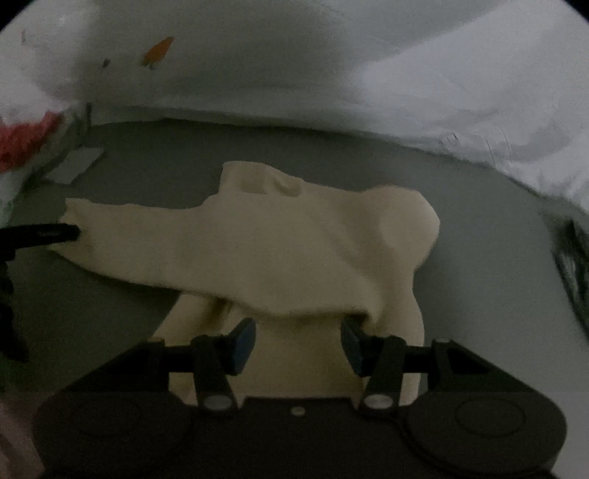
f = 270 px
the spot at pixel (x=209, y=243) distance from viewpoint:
0.217m.
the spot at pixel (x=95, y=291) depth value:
0.197m.
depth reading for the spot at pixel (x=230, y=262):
0.206m.
